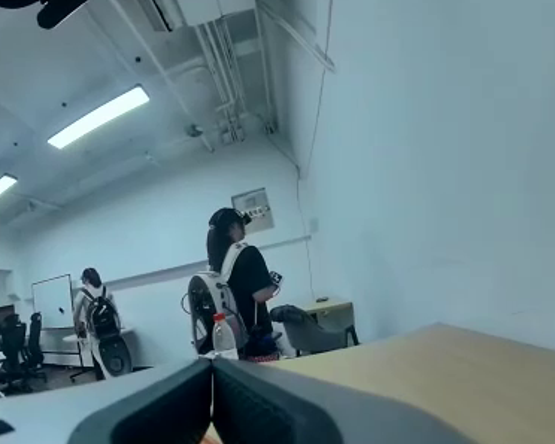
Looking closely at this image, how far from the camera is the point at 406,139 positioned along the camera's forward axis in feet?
2.797

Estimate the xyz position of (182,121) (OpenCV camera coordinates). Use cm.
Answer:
(-117.4, -136.2, 267.9)

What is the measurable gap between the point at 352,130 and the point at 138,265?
2996 millimetres

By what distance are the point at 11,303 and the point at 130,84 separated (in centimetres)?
508.4

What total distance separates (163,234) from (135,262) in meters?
0.612

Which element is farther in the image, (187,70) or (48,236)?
(48,236)

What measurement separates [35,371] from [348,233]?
4.576 meters

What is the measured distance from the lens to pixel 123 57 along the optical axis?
165.1 cm

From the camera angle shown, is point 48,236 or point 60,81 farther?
point 48,236

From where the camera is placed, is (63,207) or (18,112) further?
(63,207)

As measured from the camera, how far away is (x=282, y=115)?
278.9 cm

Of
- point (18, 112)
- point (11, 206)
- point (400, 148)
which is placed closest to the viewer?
point (400, 148)

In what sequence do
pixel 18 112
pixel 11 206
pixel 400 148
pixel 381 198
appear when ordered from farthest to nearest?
pixel 11 206, pixel 18 112, pixel 381 198, pixel 400 148

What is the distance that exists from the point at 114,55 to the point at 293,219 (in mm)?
2731

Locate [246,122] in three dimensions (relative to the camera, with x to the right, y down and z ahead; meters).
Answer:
(-0.363, -1.343, 2.946)

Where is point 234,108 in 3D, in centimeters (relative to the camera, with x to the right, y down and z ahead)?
(-45.7, -139.6, 259.6)

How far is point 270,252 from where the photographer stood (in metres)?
2.806

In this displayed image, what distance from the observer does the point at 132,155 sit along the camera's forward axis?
2.628 metres

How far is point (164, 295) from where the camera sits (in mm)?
2691

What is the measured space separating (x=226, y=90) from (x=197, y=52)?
504 mm

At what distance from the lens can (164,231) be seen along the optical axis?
9.255 feet

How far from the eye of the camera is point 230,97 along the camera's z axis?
94.36 inches

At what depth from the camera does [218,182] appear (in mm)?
2987
